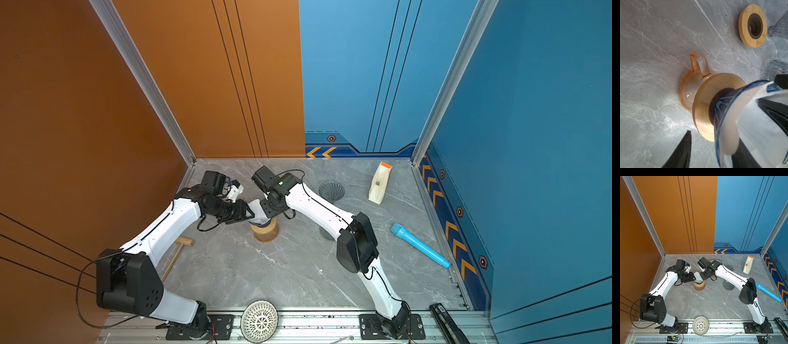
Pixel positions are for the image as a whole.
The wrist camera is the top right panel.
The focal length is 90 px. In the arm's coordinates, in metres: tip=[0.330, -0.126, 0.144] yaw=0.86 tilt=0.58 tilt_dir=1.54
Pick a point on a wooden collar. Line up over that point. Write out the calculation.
Wooden collar: at (708, 101)
Going straight down, the gripper lands at: (698, 120)
Gap right in the picture ≈ 0.013 m
Gap up in the picture ≈ 0.022 m
Picture right, in the arm's axes = (cos(yaw), sin(yaw)) = (cos(0.86), sin(0.86)) = (0.652, 0.758)
Picture up, in the arm's axes = (-sin(yaw), cos(yaw)) = (-0.758, 0.652)
Move = gap right × picture right + gap up × picture up = 0.013 × (0.652, 0.758) + 0.022 × (-0.758, 0.652) = (-0.008, 0.024) m
New position = tip + move = (0.330, -0.126) + (-0.008, 0.024) = (0.322, -0.102) m
Distance to move = √((-0.008)² + 0.024²) = 0.025 m
Lined up before moving (within 0.02 m)? 0.025 ≥ 0.02, so no
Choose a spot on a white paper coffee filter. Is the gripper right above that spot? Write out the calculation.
White paper coffee filter: at (762, 116)
Going straight down, the gripper lands at: (698, 120)
Gap right in the picture ≈ 0.076 m
Gap up in the picture ≈ 0.004 m
Picture right, in the arm's axes = (cos(yaw), sin(yaw)) = (cos(0.86), sin(0.86)) = (0.652, 0.758)
Picture up, in the arm's axes = (-sin(yaw), cos(yaw)) = (-0.758, 0.652)
Move = gap right × picture right + gap up × picture up = 0.076 × (0.652, 0.758) + 0.004 × (-0.758, 0.652) = (0.047, 0.060) m
New position = tip + move = (0.330, -0.126) + (0.047, 0.060) = (0.377, -0.066) m
Distance to move = √(0.047² + 0.060²) = 0.076 m
Lined up (within 0.02 m)? 0.076 ≥ 0.02, so no
